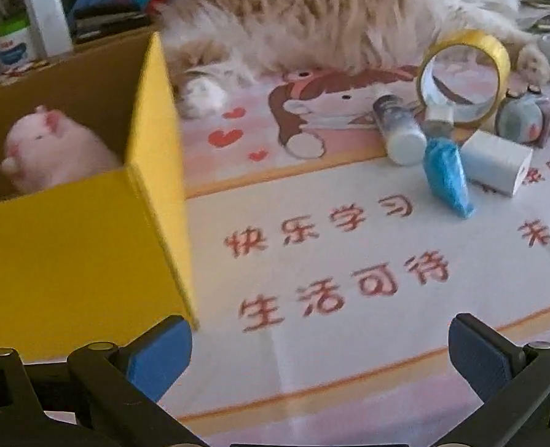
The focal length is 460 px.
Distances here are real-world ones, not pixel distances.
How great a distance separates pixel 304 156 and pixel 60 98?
220mm

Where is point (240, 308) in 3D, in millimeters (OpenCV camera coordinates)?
(-21, 51, 273)

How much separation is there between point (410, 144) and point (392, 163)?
0.025 meters

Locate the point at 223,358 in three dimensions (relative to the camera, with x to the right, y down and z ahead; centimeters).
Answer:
(-3.0, 7.5, 24.8)

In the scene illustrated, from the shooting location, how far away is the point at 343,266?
28.8 centimetres

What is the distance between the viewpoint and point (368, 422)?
20.9cm

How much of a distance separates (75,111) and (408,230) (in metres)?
0.291

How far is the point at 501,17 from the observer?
0.496 m

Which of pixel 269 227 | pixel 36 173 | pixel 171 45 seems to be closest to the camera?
pixel 36 173

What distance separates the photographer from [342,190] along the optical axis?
1.137ft

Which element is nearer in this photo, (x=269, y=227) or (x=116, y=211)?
(x=116, y=211)

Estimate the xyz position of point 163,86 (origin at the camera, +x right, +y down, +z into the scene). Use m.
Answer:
(-0.087, -0.103, 0.333)

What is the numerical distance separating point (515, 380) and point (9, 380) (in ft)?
0.325

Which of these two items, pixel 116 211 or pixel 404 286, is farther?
pixel 404 286

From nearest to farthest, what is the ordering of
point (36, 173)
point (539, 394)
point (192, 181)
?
point (539, 394) < point (36, 173) < point (192, 181)

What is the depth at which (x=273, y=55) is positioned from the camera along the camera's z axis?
504mm

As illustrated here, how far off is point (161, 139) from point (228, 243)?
85 millimetres

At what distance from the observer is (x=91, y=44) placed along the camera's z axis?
2.076 ft

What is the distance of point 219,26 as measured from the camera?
49.4 centimetres

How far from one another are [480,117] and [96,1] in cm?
60.8

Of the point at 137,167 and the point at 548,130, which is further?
the point at 548,130

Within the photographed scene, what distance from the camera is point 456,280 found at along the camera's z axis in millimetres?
267

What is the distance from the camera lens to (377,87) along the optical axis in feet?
1.564
